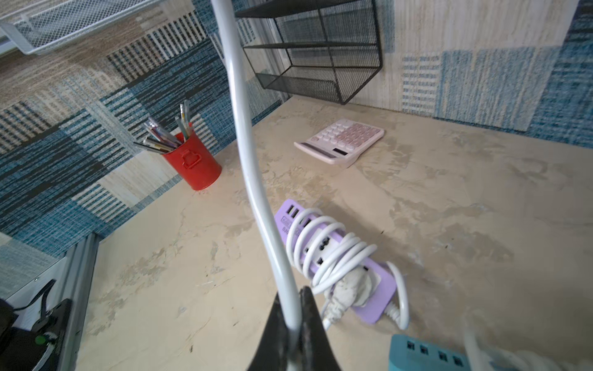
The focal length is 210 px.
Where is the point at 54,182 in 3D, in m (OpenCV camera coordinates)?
(-0.601, -0.002, 0.523)

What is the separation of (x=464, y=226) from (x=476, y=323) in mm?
100

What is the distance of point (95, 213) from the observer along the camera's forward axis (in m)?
0.595

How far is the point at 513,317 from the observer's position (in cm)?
18.9

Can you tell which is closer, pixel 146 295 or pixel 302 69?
pixel 146 295

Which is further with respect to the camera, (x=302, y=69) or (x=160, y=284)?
(x=302, y=69)

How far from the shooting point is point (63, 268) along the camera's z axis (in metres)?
0.526

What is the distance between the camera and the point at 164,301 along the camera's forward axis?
1.139 feet

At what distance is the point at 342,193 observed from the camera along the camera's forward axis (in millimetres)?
357

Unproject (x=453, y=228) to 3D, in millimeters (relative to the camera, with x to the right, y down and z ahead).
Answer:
(197, 51, 255)

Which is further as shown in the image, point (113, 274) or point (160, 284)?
point (113, 274)

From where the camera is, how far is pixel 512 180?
268mm

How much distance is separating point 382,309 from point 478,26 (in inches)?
14.74

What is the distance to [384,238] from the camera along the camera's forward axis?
27.9 centimetres

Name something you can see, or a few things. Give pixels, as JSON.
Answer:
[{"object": "white cord", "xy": [243, 128]}]

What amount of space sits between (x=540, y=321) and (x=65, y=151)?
866 mm

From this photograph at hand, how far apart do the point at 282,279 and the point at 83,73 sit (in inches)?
26.89

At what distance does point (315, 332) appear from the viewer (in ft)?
0.225
